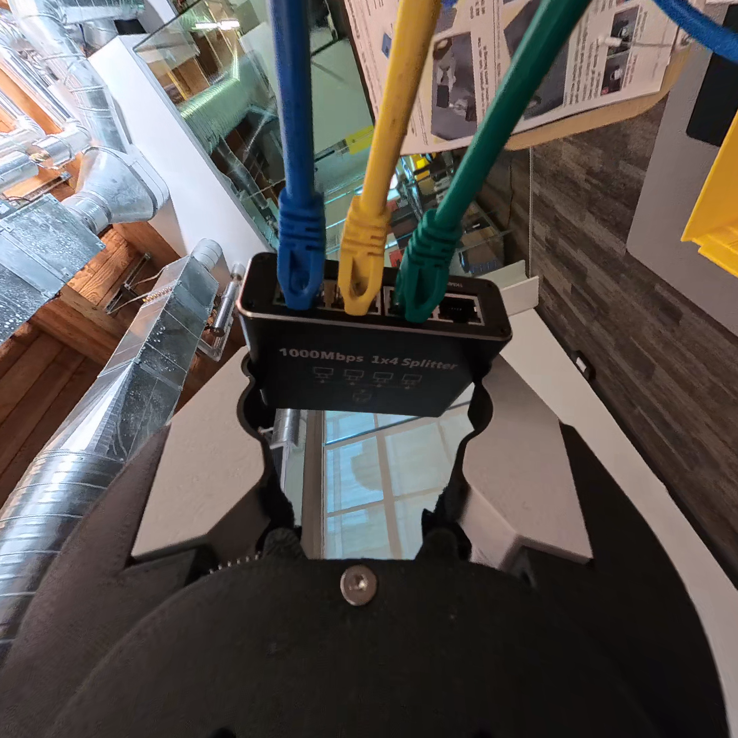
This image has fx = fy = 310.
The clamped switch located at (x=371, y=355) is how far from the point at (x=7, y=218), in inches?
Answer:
85.2 inches
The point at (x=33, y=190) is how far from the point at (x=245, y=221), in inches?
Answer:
52.9 inches
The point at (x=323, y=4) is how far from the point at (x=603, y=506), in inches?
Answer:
289.4 inches
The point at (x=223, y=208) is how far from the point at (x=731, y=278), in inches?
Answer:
118.7 inches
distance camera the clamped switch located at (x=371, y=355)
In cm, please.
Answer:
10.6 centimetres
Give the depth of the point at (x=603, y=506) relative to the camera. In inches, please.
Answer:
2.6 inches
